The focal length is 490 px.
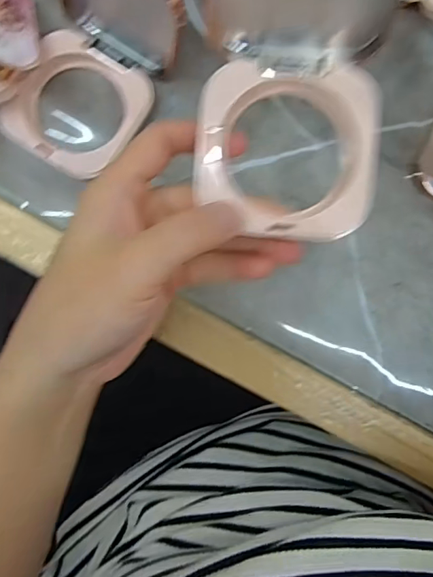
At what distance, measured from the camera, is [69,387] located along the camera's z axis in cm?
22.3

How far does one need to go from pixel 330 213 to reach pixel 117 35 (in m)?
0.20

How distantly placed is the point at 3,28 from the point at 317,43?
173 millimetres

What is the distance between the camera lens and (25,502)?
255 millimetres

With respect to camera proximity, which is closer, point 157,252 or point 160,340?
point 157,252

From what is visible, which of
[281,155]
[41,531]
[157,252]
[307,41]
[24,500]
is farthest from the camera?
[281,155]

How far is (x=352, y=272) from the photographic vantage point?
1.071 ft

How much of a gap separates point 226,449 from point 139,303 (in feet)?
0.66

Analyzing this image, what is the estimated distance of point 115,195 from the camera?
0.21m

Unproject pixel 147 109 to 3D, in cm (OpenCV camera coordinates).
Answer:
(-4.3, -11.5, 30.0)

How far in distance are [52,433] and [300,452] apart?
0.20 metres

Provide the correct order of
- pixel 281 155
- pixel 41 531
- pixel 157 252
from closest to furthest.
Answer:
pixel 157 252, pixel 41 531, pixel 281 155

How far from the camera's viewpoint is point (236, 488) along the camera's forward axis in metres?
0.34

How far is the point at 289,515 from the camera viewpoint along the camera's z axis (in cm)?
30.5

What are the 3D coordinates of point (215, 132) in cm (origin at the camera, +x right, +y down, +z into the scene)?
(0.0, -7.0, 21.2)

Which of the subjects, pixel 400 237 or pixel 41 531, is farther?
pixel 400 237

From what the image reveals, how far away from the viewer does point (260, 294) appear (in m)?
0.33

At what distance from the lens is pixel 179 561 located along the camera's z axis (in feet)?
0.88

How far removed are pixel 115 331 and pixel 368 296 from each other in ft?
0.64

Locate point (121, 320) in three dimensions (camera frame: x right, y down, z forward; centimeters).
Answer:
(-3.7, 1.1, 19.5)

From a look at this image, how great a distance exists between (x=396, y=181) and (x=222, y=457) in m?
0.23

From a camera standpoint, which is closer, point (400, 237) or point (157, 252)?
point (157, 252)

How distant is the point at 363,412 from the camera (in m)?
0.31
